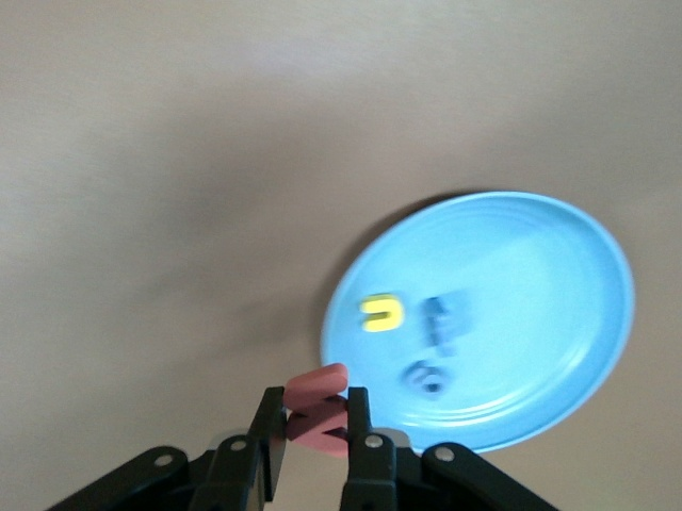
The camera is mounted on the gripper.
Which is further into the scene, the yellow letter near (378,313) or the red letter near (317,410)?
The yellow letter.
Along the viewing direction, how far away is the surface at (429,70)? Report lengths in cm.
21.9 cm.
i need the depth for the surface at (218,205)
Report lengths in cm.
24.2 cm.
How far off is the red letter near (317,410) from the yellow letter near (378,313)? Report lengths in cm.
13.0 cm.
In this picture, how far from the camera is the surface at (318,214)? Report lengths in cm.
24.7 cm.
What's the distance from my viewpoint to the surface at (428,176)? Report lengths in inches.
9.5 in.
